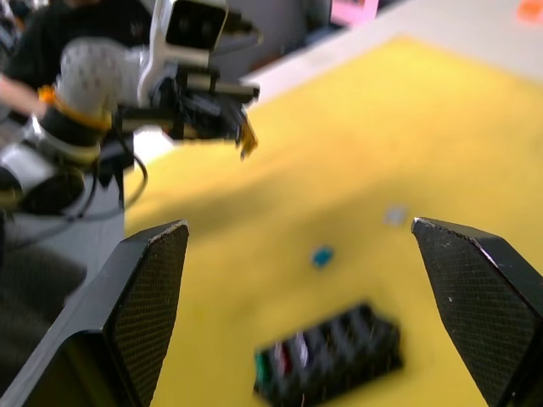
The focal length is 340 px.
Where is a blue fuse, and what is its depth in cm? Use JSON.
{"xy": [323, 254], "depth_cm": 29.3}
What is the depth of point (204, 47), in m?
0.261
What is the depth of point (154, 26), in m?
0.246
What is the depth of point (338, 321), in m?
0.218
